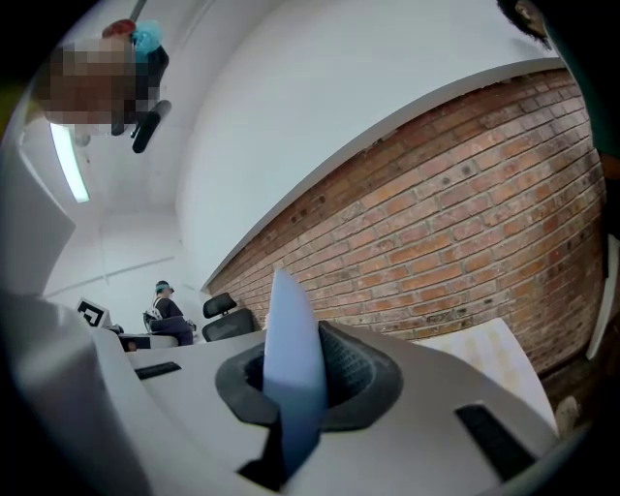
Seen from the camera, the point at (x=215, y=172) lies at a depth of 90.9cm.
By my estimate, the point at (x=418, y=199) is 43.7cm from the camera.
The depth of the point at (x=181, y=261) is 215.2cm.
distance from the point at (x=226, y=283) to the point at (x=181, y=261) is roughly 150.7cm
Relative to the camera, the point at (x=196, y=157) sits at a depth of 114.1cm.
The camera is separated from the point at (x=401, y=171) by 45.0cm.
